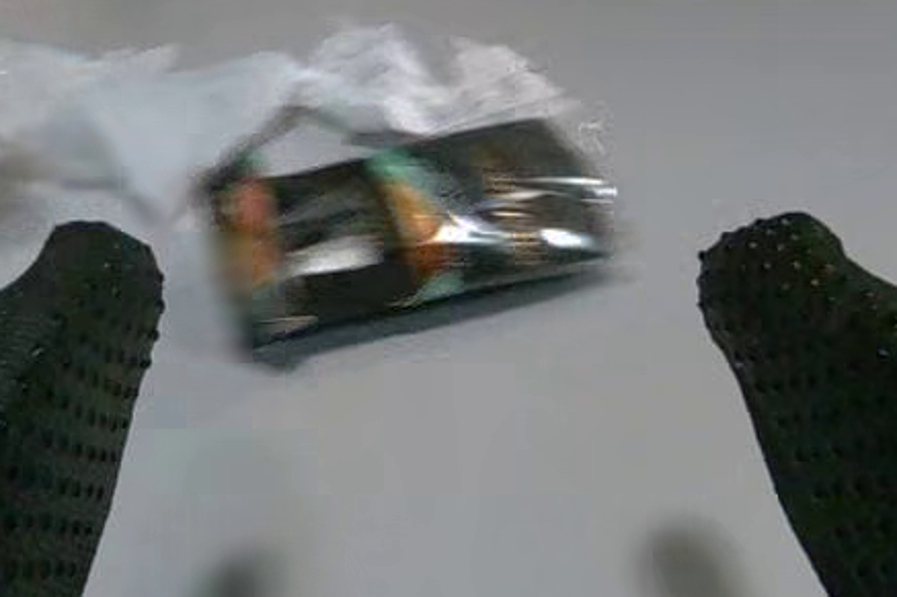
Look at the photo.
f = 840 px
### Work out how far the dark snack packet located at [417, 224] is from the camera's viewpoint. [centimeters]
around 20.4 cm

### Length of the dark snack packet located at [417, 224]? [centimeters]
around 10.1 cm

